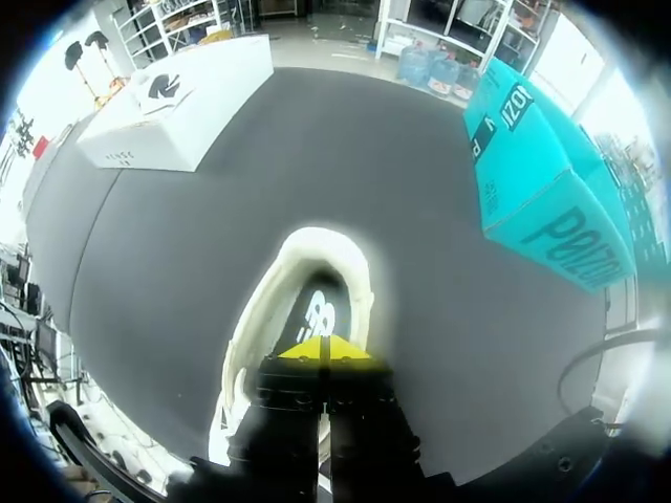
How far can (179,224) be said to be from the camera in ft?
0.751

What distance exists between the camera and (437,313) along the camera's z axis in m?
0.204

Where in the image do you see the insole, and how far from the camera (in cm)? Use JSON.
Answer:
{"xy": [317, 304], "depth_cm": 13.3}

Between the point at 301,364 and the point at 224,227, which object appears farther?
the point at 224,227

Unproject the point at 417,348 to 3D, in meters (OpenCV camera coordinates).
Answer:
(0.088, 0.094, 0.194)

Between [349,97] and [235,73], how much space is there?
0.194 m

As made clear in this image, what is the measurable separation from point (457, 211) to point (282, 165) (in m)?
0.227

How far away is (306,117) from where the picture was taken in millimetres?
285

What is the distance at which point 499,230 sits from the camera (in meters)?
0.209

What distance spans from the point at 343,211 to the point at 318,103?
0.209 metres

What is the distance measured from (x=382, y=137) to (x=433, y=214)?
13.1 cm

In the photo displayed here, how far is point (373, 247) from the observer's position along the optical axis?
225 mm

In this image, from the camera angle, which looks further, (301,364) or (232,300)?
(232,300)

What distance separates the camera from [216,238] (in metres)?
0.224

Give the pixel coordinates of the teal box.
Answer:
(545, 178)

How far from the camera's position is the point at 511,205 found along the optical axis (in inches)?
6.93

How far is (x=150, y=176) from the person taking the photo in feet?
0.834

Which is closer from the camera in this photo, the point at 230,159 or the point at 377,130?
the point at 230,159

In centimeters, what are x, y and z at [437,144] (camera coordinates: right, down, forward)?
(16.6, -16.7, 27.8)
